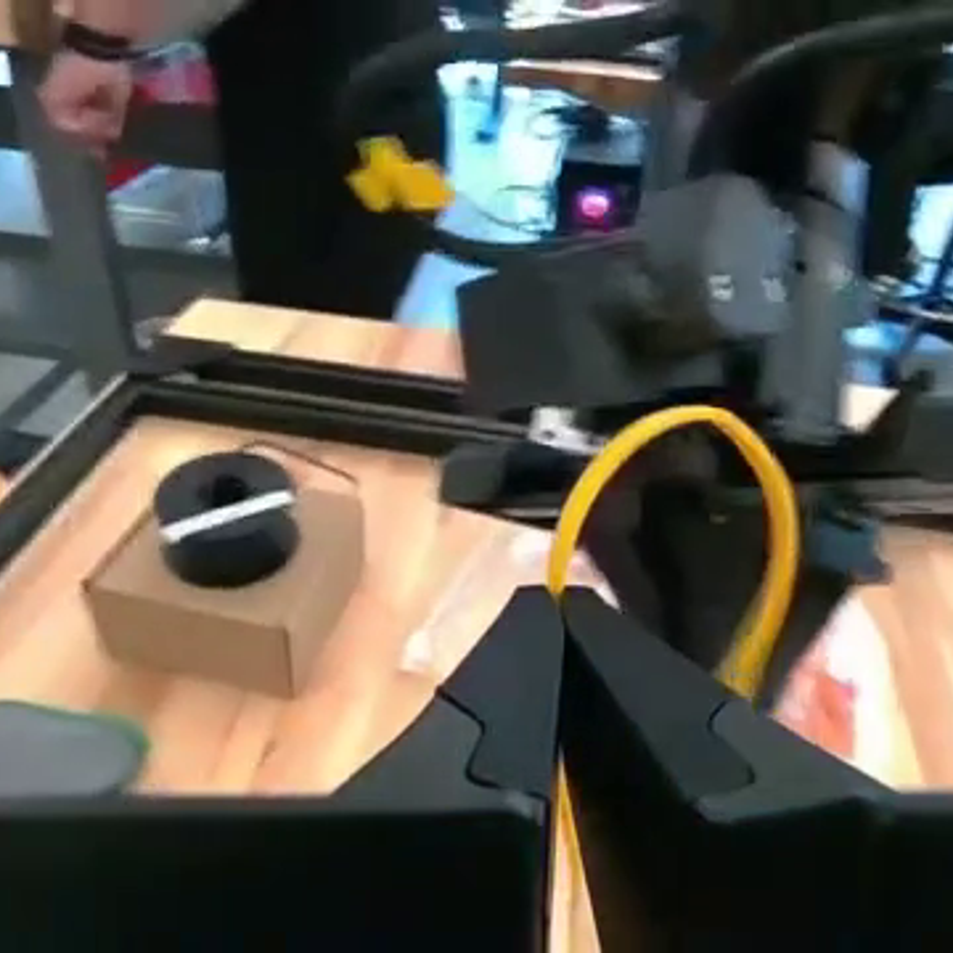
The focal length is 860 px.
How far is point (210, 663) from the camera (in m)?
0.419
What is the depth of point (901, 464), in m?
0.170
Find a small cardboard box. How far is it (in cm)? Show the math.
Pixel: (239, 636)
Opposite edges: (86, 592), (350, 592)
Span in pixels = 350 - 86 = 264 px
Actual span ~ 13.0 cm
Depth = focal length * actual span / span in pixels = 860 * 13.0 / 264 = 42.3 cm
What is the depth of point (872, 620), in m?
0.489
